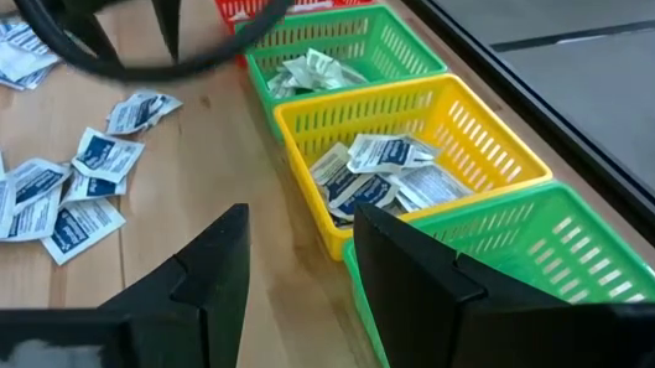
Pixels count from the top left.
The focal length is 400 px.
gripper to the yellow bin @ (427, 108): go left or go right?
Right.
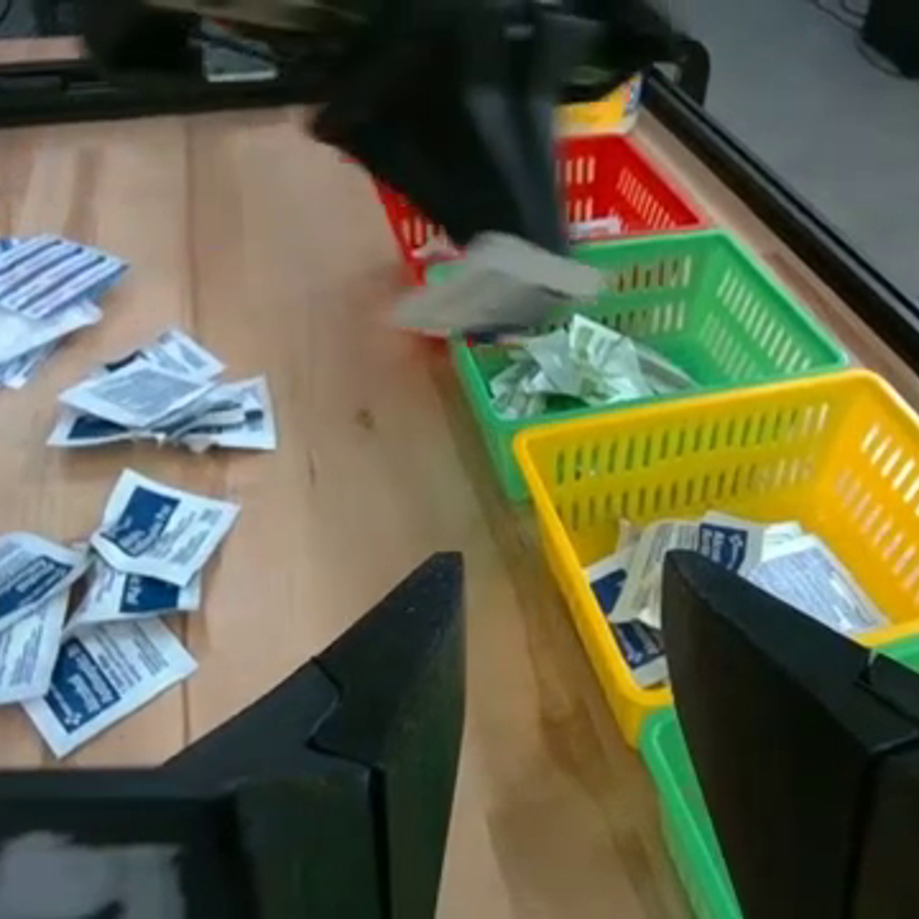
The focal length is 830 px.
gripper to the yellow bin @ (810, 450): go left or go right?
Right.
